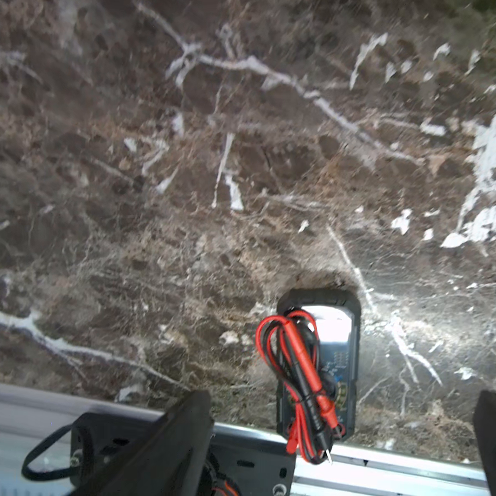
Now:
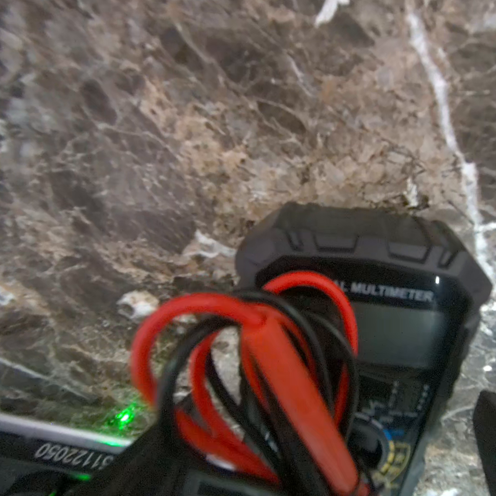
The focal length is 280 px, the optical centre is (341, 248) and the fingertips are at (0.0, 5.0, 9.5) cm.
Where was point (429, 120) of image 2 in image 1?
[339, 255]
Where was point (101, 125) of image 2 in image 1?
[225, 267]
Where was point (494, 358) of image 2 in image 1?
[388, 349]
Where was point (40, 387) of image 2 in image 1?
[172, 388]
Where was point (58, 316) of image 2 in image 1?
[191, 347]
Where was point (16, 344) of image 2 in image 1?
[168, 364]
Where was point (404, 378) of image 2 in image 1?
[338, 350]
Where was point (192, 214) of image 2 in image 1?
[255, 295]
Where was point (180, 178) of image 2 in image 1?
[251, 283]
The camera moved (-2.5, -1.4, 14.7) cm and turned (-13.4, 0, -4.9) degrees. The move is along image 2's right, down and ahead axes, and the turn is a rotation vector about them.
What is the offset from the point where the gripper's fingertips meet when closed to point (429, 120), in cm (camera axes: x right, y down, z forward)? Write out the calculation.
Match in image 1: (339, 255)
Lens distortion: small
With the camera's turn undone = (339, 255) rotated by (13.4, 0, 4.9) degrees = (341, 189)
Shift in x = 341 - 429 = -88 px
Pixels from centre = 341 - 341 = 0 px
Depth = (focal length * move right - pixels from centre * move ahead) / shift = (280 * (-2.5) - 0 * 14.7) / (-88) = (-700 - 0) / (-88) = -700 / (-88) = 8.0 cm
Right of the camera ~ 2.5 cm
Down from the camera ~ -3.4 cm
Offset = (right, down, depth) - fingertips = (2.5, -3.4, 8.0) - (0.0, 5.0, 9.5) = (2.5, -8.4, -1.5) cm
Between the fingers? no
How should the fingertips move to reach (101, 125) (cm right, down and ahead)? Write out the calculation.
Match in image 1: (225, 267)
Lens distortion: small
With the camera's turn undone = (225, 267) rotated by (13.4, 0, 4.9) degrees = (225, 191)
Shift in x = 225 - 101 = 124 px
Pixels from centre = 225 - 341 = -116 px
Depth = (focal length * move right - pixels from centre * move ahead) / shift = (280 * (-2.5) - (-116) * 14.7) / 124 = (-700 - (-1705.2)) / 124 = 1005.2 / 124 = 8.1 cm
Right of the camera ~ -7.0 cm
Down from the camera ~ -3.4 cm
Offset = (right, down, depth) - fingertips = (-7.0, -3.4, 8.1) - (0.0, 5.0, 9.5) = (-7.0, -8.4, -1.4) cm
Between the fingers? no
